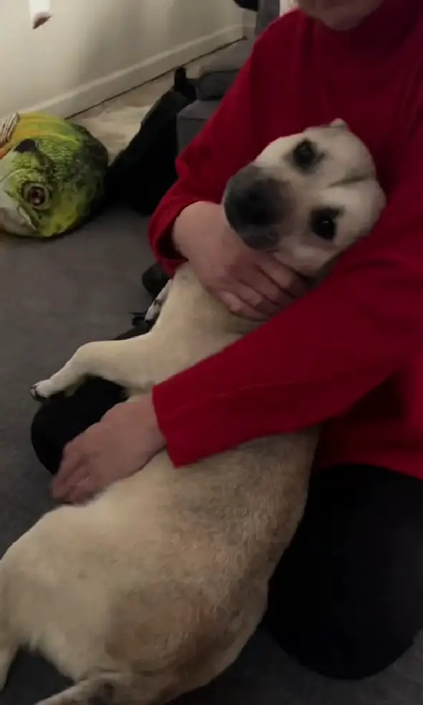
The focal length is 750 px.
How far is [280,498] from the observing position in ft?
3.63

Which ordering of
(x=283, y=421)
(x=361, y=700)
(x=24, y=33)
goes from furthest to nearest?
(x=24, y=33) → (x=361, y=700) → (x=283, y=421)

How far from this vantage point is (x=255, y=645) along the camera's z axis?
139 cm

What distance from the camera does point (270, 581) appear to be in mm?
1241

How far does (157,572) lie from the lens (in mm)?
1030

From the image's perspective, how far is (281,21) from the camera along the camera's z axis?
1.23 m

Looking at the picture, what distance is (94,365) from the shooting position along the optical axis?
4.44ft

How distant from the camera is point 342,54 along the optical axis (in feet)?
3.59

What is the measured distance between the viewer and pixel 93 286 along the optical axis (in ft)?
7.66

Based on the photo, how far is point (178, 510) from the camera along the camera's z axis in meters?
1.08

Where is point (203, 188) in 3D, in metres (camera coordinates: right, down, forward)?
(-0.01, -0.30, 1.38)

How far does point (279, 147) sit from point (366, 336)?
345mm

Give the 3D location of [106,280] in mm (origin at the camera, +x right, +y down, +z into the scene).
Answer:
(-332, -226, 2373)

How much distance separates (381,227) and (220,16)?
12.4ft

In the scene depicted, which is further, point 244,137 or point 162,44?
point 162,44

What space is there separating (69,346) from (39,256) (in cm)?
54

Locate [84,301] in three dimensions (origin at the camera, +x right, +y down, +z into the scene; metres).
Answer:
(-0.38, -0.15, 2.25)

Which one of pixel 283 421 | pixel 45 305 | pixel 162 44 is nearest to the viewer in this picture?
pixel 283 421

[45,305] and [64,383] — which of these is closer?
[64,383]

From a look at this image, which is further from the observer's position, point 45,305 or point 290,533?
point 45,305

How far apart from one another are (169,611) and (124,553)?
0.10 meters

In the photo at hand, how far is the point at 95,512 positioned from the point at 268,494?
0.26 m

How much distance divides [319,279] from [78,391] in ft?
1.82
